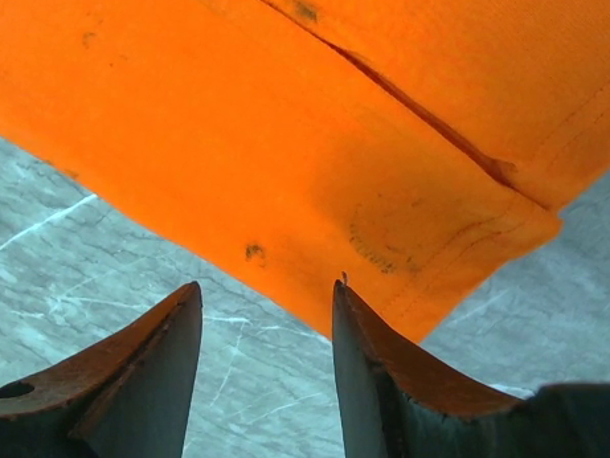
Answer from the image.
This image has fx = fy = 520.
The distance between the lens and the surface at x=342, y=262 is 8 in.
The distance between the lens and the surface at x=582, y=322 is 8 in.
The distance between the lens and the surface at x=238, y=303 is 9 in.
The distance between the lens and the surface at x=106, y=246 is 9 in.
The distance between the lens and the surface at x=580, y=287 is 8 in.
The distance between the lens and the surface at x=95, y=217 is 9 in.
